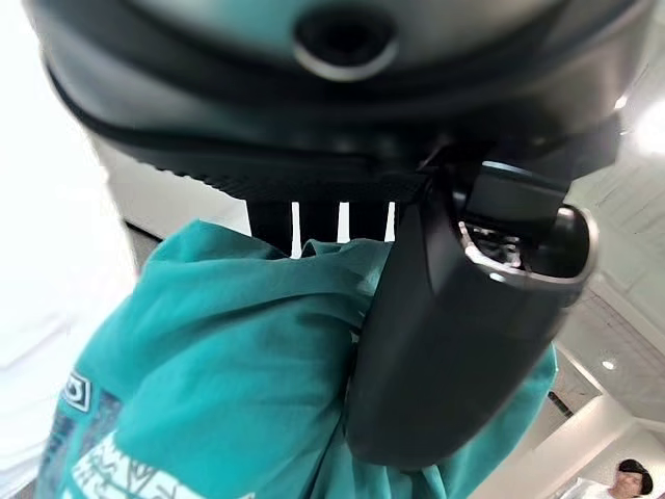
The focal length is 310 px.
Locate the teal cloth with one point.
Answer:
(219, 364)

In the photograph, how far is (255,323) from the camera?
0.297 feet

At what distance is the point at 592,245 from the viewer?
0.203 feet

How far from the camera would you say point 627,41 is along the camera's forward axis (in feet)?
0.157

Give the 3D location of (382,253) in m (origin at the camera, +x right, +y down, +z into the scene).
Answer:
(0.012, -0.003, 0.104)

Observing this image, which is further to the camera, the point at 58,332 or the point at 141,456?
the point at 58,332

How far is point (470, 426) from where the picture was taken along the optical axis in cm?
7.9

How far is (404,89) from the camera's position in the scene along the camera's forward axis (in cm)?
5.2

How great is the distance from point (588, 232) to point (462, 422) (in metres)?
0.052

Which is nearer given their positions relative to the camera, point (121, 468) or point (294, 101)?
point (294, 101)

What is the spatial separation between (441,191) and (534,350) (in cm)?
3.9

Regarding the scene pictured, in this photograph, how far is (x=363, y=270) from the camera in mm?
99

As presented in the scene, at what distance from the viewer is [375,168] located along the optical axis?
65 mm

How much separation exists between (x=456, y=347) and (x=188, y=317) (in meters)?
0.076

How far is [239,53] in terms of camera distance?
4.8 cm

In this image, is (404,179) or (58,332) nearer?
(404,179)

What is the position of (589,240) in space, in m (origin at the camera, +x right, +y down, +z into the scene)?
(0.048, -0.004, 0.063)

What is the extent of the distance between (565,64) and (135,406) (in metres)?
0.125
